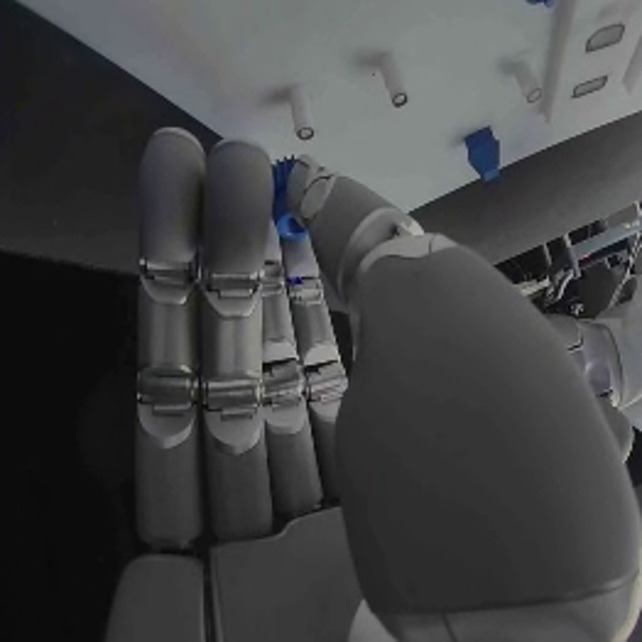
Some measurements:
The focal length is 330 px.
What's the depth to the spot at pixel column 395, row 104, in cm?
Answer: approximately 11.8 centimeters
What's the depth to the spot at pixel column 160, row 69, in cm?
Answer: approximately 9.8 centimeters
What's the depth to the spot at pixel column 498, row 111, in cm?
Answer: approximately 15.9 centimeters
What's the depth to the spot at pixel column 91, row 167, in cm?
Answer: approximately 12.9 centimeters
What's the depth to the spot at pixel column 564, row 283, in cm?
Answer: approximately 111.0 centimeters
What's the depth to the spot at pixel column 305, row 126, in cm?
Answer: approximately 12.3 centimeters
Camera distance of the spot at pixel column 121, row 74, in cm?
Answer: approximately 9.6 centimeters
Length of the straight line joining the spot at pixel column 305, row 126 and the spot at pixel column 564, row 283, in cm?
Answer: approximately 141.2 centimeters
